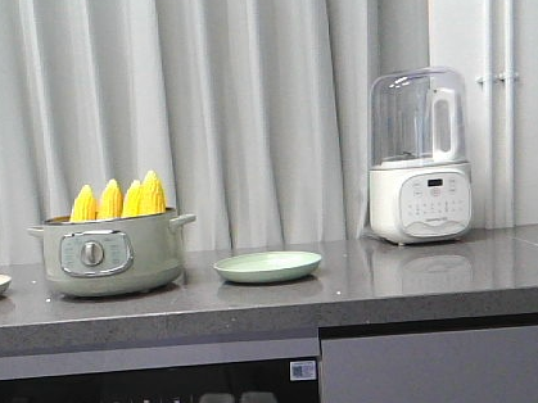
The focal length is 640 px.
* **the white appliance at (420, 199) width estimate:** 0.21 metres
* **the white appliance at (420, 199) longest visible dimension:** 0.36 metres
